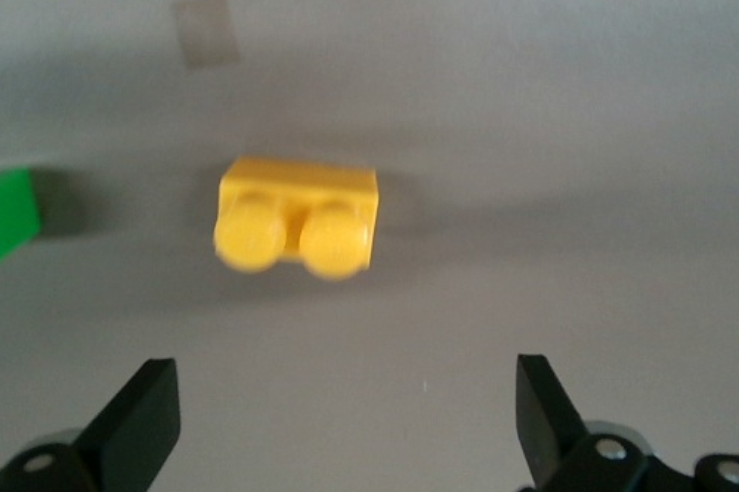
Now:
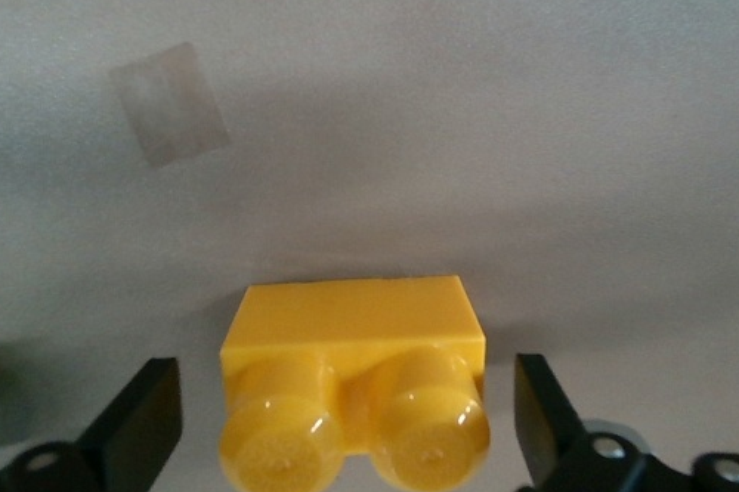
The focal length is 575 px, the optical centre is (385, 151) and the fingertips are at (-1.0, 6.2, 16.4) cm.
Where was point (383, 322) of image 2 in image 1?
[320, 183]
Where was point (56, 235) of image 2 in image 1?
[119, 104]
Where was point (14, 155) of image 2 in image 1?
[99, 49]
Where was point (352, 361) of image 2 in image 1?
[298, 199]
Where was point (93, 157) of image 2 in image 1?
[151, 57]
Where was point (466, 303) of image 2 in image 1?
[374, 182]
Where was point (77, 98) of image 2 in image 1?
[146, 17]
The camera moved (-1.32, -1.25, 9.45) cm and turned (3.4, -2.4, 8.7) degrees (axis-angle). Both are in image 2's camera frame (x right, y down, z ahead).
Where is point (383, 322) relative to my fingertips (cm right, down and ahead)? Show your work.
Match in image 1: (320, 183)
Lens distortion: small
With the camera's turn undone = (320, 183) rotated by (-3.4, 2.4, -8.7) degrees = (352, 225)
Parallax in y = 225 - 322 = -97 px
Pixels from centre = 225 - 151 = 74 px
Depth = (focal length * move down - pixels from centre * move ahead) / parallax = (575 * (-1.25) - 74 * 9.45) / (-97) = (-718.75 - 699.3) / (-97) = -1418.05 / (-97) = 14.6 cm
Right of the camera = (x - centre x) * depth / focal length = (383 - 385) * 14.6 / 575 = -0.1 cm
Down from the camera = (y - centre y) * depth / focal length = (322 - 151) * 14.6 / 575 = 4.3 cm
From the fingertips = (right, down, depth) - fingertips = (-0.1, 4.3, 14.6) - (-1.0, 6.2, 16.4) = (0.9, -1.9, -1.8) cm
Would closing now pinch that exact spot? no
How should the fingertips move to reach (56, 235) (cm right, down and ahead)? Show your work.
Match in image 1: (119, 104)
Lens distortion: small
With the camera's turn undone = (119, 104) rotated by (-3.4, 2.4, -8.7) degrees = (146, 177)
Parallax in x = 146 - 56 = 90 px
Pixels from centre = 146 - 385 = -239 px
Depth = (focal length * move right - pixels from centre * move ahead) / parallax = (575 * (-1.32) - (-239) * 9.45) / 90 = (-759 - (-2258.55)) / 90 = 1499.55 / 90 = 16.7 cm
Right of the camera ~ -9.7 cm
Down from the camera ~ 2.5 cm
From the fingertips = (right, down, depth) - fingertips = (-9.7, 2.5, 16.7) - (-1.0, 6.2, 16.4) = (-8.7, -3.7, 0.3) cm
Would closing now pinch that exact spot? no
